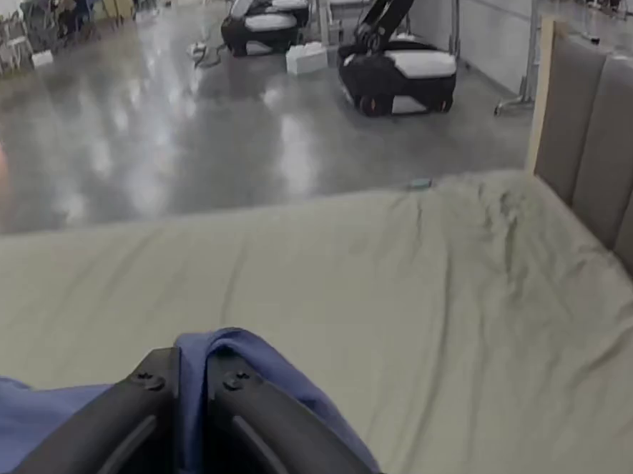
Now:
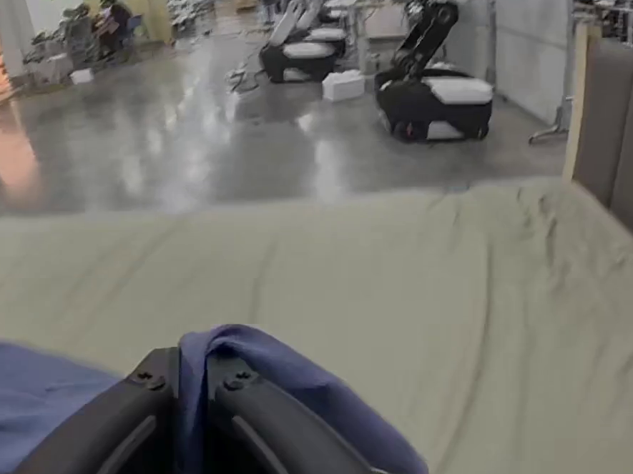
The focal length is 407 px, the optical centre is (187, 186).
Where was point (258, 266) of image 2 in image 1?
[228, 280]
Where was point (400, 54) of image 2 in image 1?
[362, 28]
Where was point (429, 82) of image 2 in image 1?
[392, 56]
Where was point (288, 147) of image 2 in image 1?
[253, 126]
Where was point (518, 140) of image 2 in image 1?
[483, 111]
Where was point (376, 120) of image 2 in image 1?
[340, 94]
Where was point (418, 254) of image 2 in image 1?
[381, 261]
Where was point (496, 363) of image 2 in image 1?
[451, 374]
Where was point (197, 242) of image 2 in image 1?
[169, 255]
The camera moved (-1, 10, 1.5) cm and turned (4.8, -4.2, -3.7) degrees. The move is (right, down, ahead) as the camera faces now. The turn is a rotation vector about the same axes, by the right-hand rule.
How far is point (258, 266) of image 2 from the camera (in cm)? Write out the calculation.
Match in image 1: (228, 280)
Lens distortion: small
Corrected for the turn = (228, 280) rotated by (-4.8, 4.2, 3.7) degrees = (252, 321)
Shift in y = 321 - 266 = 55 px
Pixels from centre = 321 - 186 = 135 px
Depth = (focal length · move down - pixels from centre · move ahead) / shift = (407 · 10 - 135 · 1.5) / 55 = (4070 - 202.5) / 55 = 3867.5 / 55 = 70.3 cm
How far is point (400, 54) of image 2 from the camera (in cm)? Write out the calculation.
Match in image 1: (362, 28)
Lens distortion: too large to triangulate
Depth by eye ≈ 212.5 cm
